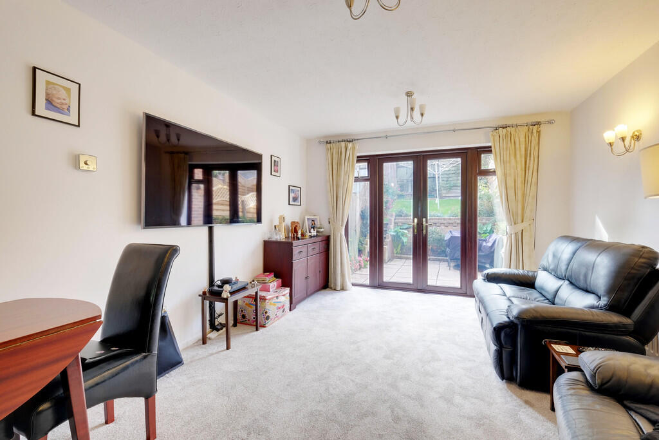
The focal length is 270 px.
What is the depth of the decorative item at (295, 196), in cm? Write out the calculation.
Opposite edges: (295, 185), (295, 205)
Real span ≈ 30.7 cm
Apparent span = 205 − 185 = 20 px
Distance = focal length × real span / apparent span = 270 × 30.7 / 20 = 414.4 cm
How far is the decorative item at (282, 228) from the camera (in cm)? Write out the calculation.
Opposite edges: (280, 214), (282, 238)
Real span ≈ 32.8 cm
Apparent span = √((282 − 280)² + (238 − 214)²) = 24 px
Distance = focal length × real span / apparent span = 270 × 32.8 / 24 = 369.0 cm
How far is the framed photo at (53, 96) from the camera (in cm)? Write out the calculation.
Opposite edges: (33, 66), (79, 127)
Real span ≈ 43.9 cm
Apparent span = √((79 − 33)² + (127 − 66)²) = 76 px
Distance = focal length × real span / apparent span = 270 × 43.9 / 76 = 156.0 cm
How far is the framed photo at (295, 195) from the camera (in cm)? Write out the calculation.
Opposite edges: (295, 185), (295, 205)
Real span ≈ 30.5 cm
Apparent span = 205 − 185 = 20 px
Distance = focal length × real span / apparent span = 270 × 30.5 / 20 = 411.8 cm
